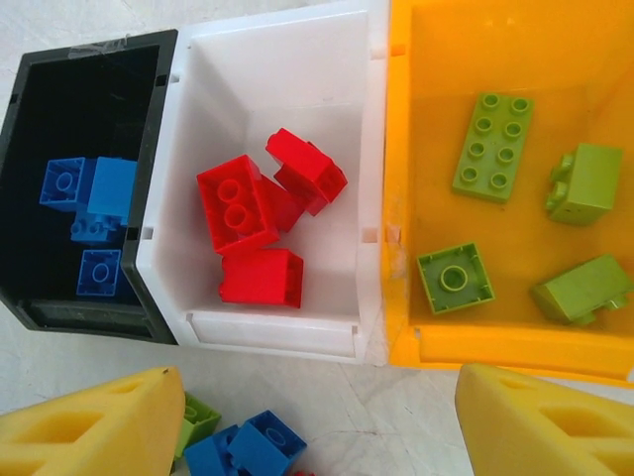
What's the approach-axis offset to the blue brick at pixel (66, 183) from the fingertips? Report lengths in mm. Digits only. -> 187
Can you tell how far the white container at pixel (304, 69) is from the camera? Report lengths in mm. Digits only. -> 237
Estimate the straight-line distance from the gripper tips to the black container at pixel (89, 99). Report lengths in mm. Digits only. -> 289
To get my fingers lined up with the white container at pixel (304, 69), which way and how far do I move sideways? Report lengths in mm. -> left: 7
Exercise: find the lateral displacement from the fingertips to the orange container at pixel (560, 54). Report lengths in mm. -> right: 129
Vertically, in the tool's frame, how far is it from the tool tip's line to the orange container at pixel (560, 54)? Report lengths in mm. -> up: 70
